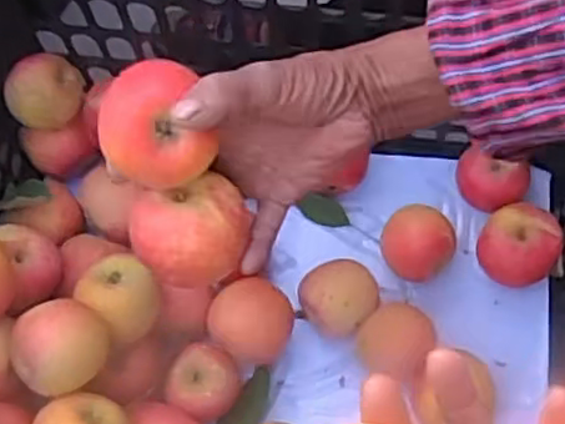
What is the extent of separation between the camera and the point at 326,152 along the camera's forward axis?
0.449m

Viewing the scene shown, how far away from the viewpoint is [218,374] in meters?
0.575

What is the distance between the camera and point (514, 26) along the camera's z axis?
14.83 inches

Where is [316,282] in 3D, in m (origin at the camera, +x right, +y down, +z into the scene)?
(0.026, 0.054, 0.601)

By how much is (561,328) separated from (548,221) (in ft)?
0.272

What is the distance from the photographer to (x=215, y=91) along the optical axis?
15.34 inches

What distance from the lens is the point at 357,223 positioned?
0.659 m

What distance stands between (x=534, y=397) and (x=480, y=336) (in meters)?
0.061

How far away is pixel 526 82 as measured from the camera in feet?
1.243

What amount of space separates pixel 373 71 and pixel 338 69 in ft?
0.062

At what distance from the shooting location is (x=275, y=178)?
0.463m

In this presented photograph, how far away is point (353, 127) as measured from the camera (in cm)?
44.0

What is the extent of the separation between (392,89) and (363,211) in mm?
245

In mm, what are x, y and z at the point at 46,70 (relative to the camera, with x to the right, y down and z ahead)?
(-170, -101, 587)

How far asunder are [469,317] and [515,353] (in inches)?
1.75

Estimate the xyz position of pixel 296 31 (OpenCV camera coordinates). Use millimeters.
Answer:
(10, -120, 540)

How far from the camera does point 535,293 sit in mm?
616
